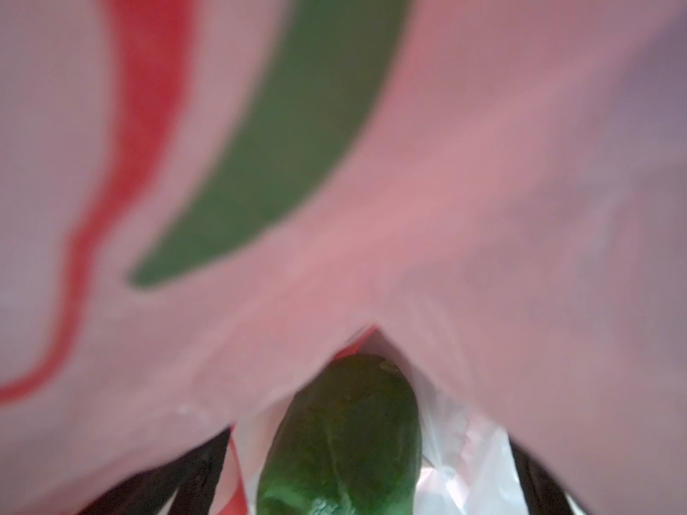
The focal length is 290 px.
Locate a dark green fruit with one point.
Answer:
(345, 441)

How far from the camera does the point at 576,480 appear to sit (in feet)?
0.20

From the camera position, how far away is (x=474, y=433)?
132 mm

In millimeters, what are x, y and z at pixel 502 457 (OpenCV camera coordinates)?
(73, 85, 128)

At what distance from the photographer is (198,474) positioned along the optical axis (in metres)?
0.09

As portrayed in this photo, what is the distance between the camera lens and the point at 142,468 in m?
0.07

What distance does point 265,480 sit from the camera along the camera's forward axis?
4.24 inches

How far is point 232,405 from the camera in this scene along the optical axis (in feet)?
0.47

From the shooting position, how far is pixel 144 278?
5.98 inches

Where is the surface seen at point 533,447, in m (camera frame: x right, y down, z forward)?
(0.053, 0.049, 0.077)

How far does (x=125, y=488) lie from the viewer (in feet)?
0.22

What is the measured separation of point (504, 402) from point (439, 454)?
0.129 feet
